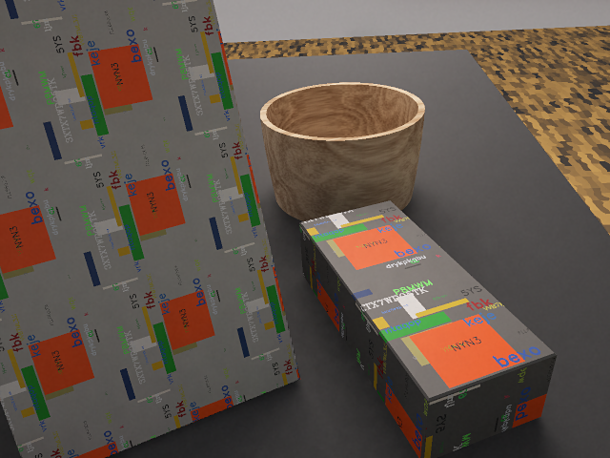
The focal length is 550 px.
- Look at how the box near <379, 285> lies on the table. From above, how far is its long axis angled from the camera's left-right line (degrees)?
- 69°
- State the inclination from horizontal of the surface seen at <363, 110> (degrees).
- 86°
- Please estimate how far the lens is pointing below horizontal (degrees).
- 32°
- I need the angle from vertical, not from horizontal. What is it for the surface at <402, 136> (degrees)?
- 1°
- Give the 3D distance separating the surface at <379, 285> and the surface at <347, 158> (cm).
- 11.3 cm
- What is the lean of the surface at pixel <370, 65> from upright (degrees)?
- 90°
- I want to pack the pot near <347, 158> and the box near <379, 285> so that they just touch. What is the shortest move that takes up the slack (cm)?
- 3.3 cm
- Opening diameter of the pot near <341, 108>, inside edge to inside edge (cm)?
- 10.9 cm
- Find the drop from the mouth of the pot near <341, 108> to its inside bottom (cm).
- 6.4 cm
